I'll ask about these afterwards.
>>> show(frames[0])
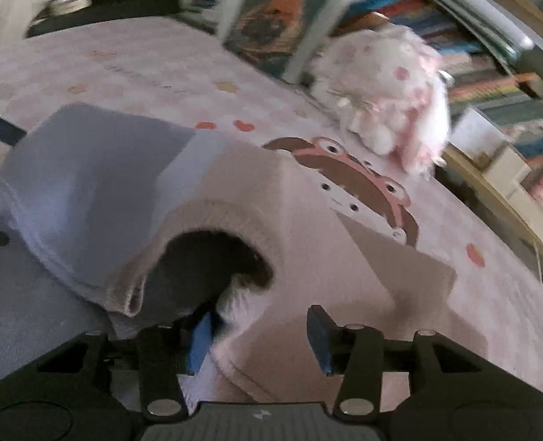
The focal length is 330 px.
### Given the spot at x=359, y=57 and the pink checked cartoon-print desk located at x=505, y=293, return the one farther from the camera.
The spot at x=359, y=57

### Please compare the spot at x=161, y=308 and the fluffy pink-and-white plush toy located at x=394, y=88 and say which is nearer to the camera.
The spot at x=161, y=308

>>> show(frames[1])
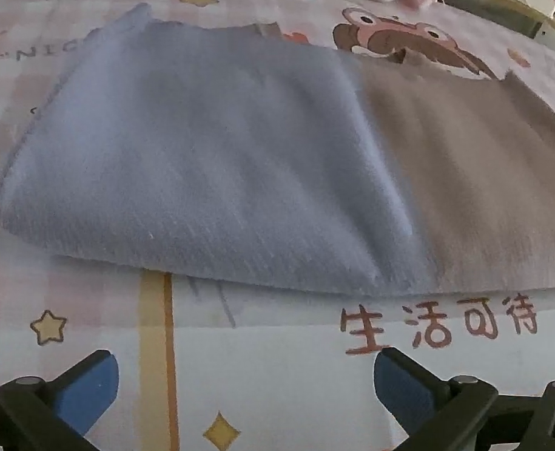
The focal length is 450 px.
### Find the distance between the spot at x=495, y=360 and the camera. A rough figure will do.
About 21 centimeters

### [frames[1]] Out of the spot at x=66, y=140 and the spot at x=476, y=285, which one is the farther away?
The spot at x=476, y=285

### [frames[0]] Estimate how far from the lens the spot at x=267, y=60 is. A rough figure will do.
About 48 centimeters

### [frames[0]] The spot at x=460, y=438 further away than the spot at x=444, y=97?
No

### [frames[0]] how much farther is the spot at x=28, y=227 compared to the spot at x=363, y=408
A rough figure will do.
About 10 centimeters

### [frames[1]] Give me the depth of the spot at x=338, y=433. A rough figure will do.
About 17 centimeters

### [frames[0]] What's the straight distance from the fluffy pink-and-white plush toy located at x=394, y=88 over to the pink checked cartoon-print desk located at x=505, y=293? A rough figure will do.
About 30 centimeters

